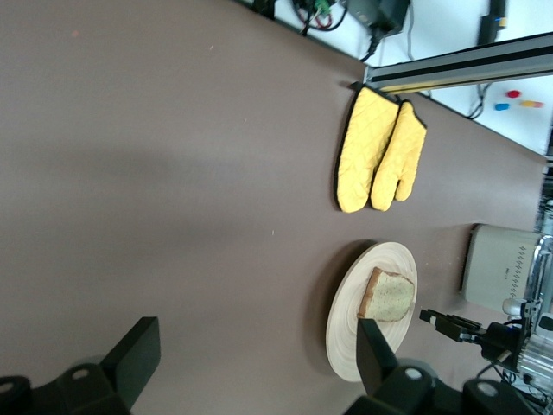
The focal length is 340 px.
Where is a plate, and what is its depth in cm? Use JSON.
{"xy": [390, 257], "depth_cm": 71.1}
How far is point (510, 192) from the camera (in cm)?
120.5
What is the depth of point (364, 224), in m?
0.691
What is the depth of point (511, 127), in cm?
111.3
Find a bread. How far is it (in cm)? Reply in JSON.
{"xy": [389, 296], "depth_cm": 71.8}
